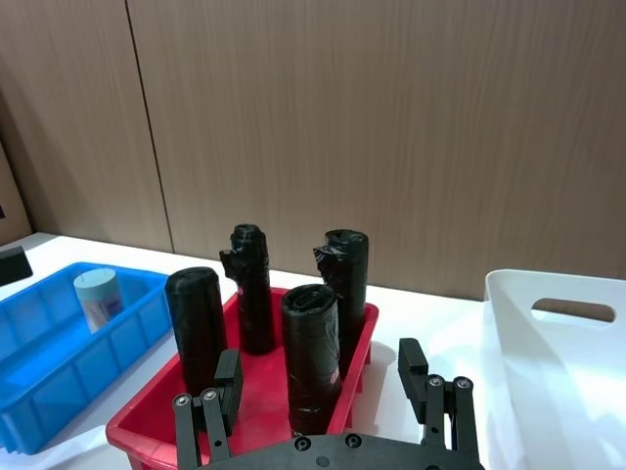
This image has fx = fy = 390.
Input: What's the camera's distance to point (502,264)?
A) 1.146m
B) 0.119m
C) 0.539m
D) 0.254m
Output: C
Input: Range to point (95,137)?
A) 0.356m
B) 0.715m
C) 1.433m
Output: B
Input: Of point (393,117) and point (501,448), which is a longer way from the camera?
A) point (501,448)
B) point (393,117)
Output: B
Input: Now find how far point (502,264) is from point (206,202).
A) 0.273m
B) 0.154m
C) 0.486m
D) 0.864m
Output: C
Input: Roughly how far is point (393,117) from point (501,448) in the actual scene?
A) 0.776m
B) 3.040m
C) 1.536m
D) 0.392m
Output: D
Input: So how far away from us is point (212,26) in this picture?
A) 0.259m
B) 0.558m
Output: B
Input: Point (206,202) — depth?
A) 1.737m
B) 1.088m
C) 0.682m
D) 0.427m
Output: C
